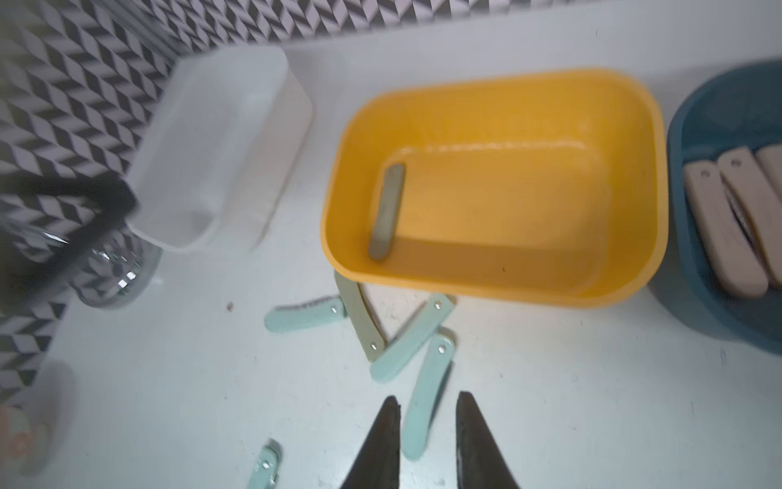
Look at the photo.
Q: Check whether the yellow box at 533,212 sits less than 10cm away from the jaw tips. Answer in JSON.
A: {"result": false}
